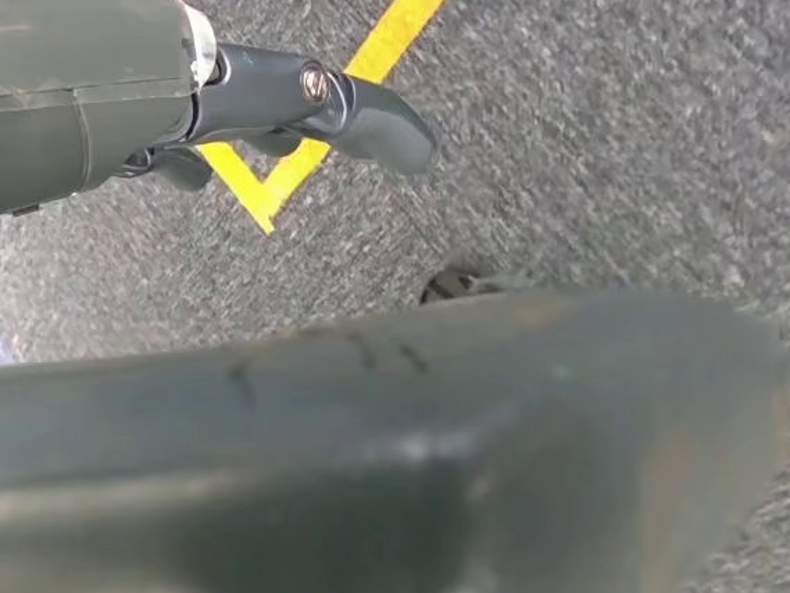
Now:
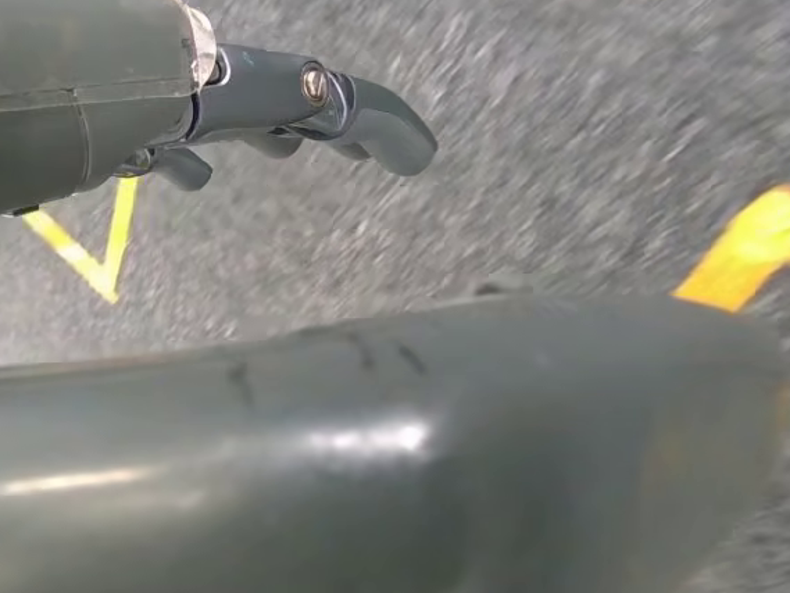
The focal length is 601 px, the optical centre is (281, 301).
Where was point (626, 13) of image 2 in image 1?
out of view
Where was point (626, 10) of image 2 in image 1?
out of view
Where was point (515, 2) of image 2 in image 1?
out of view
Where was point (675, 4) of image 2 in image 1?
out of view
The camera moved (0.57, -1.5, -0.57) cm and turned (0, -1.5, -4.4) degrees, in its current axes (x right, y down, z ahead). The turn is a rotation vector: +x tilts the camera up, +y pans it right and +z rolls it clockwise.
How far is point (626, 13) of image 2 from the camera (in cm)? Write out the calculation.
In image 1: out of view, so can't triangulate
Estimated depth ≈ 27.4 cm
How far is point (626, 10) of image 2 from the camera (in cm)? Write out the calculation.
In image 1: out of view, so can't triangulate
Estimated depth ≈ 27.4 cm
